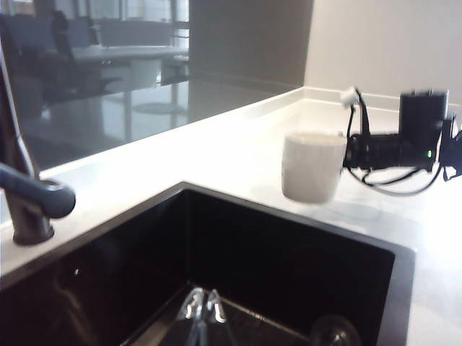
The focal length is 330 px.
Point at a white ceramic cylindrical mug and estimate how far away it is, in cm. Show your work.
Location: (313, 155)
Edge pixels: (282, 164), (340, 170)
Size in pixels = √((340 - 282)² + (170 - 164)²) = 58 px
Physical size ≈ 7.8 cm
Depth = focal length · physical size / size in pixels = 330 · 7.8 / 58 = 44.4 cm
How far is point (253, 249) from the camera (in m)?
0.54
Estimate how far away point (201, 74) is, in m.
0.80
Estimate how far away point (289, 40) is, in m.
1.20
